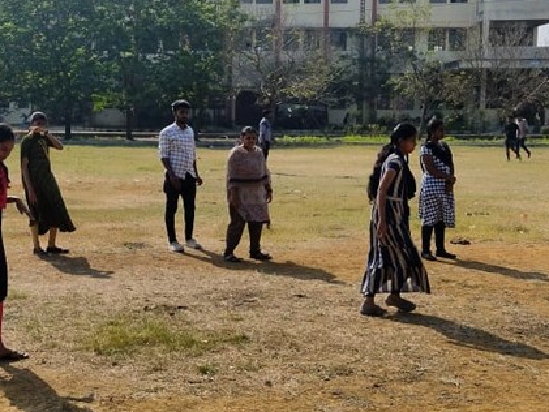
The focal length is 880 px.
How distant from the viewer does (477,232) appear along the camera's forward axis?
42.8ft

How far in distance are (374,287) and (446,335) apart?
0.80m

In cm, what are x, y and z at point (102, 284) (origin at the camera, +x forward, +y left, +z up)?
(901, 178, -82)

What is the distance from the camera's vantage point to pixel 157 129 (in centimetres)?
5265

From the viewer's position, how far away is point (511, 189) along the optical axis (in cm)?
1967

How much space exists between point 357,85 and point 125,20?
1656cm

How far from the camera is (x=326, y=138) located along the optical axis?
44.2m

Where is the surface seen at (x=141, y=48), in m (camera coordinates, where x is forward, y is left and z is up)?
(41.73, 6.35, 7.49)

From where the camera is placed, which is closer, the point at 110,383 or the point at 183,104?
the point at 110,383

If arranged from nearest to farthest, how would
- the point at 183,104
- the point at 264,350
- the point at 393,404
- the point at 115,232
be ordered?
1. the point at 393,404
2. the point at 264,350
3. the point at 183,104
4. the point at 115,232

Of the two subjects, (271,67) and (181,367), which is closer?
(181,367)

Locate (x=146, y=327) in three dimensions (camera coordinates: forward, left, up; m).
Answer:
(7.20, 1.05, -1.01)

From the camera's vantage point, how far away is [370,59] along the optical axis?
172 ft

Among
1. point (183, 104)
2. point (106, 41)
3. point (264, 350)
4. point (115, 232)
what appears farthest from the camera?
point (106, 41)

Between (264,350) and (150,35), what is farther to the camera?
(150,35)

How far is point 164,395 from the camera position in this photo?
18.2 ft

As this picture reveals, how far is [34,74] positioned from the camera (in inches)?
1636

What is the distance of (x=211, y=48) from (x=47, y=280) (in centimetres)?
3542

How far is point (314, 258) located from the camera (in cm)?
1074

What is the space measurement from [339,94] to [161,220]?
134 ft

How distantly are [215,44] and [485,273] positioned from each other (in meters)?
35.2

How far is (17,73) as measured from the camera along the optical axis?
136ft

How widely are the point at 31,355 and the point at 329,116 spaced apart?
49594 mm
